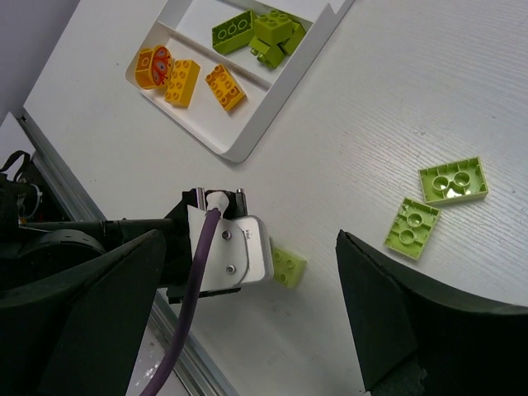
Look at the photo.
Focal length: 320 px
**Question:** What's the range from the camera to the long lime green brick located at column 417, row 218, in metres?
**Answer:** Maybe 0.286 metres.

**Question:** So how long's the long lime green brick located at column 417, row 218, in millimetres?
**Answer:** I'd guess 48 millimetres.

